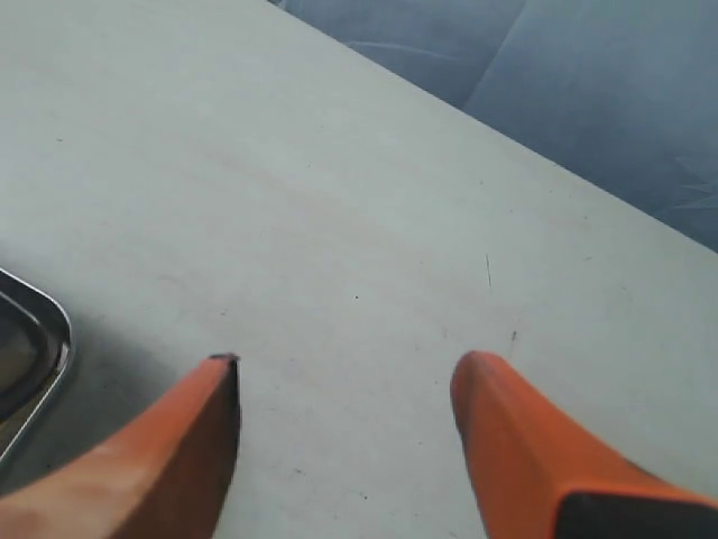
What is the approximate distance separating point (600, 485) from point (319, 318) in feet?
1.186

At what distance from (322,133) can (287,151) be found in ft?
0.123

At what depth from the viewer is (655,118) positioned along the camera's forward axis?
512mm

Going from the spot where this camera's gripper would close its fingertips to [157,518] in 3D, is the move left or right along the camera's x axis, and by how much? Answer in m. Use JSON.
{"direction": "left", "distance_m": 0.025}

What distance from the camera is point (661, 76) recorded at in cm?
47.8

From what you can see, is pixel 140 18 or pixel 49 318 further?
pixel 140 18

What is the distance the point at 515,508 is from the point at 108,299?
368 millimetres

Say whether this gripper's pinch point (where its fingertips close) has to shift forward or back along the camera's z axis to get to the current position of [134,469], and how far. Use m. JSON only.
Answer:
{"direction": "back", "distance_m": 0.047}

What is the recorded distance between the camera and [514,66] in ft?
1.776

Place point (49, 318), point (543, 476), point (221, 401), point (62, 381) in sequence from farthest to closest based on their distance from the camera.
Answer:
point (62, 381), point (49, 318), point (221, 401), point (543, 476)

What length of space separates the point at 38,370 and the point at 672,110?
532 mm

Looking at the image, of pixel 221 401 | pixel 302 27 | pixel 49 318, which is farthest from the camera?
pixel 302 27

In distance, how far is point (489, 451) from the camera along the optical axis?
0.333 feet

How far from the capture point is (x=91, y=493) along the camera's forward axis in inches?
2.64

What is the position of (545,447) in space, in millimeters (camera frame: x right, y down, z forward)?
(27, 29, 81)

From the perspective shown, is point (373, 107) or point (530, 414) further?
point (373, 107)

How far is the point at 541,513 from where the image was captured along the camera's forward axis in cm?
7.8

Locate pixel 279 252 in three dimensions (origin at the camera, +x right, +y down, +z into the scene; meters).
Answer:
(-0.062, 0.004, 0.440)

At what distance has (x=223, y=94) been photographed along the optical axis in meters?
0.484

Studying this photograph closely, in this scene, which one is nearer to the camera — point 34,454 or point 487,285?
point 34,454

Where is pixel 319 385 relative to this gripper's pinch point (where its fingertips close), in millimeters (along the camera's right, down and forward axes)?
(-28, 71, 287)

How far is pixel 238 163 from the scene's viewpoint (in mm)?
462

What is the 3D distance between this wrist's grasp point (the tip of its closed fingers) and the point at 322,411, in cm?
29.6

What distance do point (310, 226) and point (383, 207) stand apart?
0.067 metres

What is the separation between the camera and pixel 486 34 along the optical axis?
52.9cm

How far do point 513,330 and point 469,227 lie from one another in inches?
3.78

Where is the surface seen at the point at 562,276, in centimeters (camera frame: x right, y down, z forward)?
(18.0, 2.7, 48.7)
